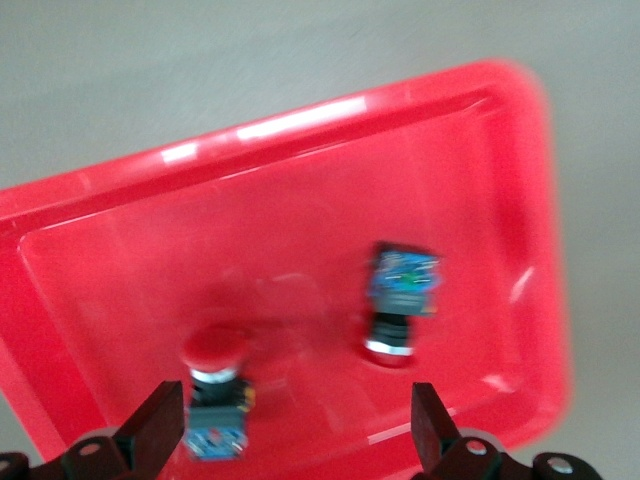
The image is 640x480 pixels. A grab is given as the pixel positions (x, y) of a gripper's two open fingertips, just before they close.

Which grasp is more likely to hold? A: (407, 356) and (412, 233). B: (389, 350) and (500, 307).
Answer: A

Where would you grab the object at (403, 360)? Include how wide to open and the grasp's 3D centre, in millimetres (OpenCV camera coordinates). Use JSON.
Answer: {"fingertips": [[333, 315], [451, 268]], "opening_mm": 83, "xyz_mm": [46, 31, 252]}

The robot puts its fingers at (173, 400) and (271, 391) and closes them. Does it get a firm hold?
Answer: Yes

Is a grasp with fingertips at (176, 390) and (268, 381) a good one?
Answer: Yes

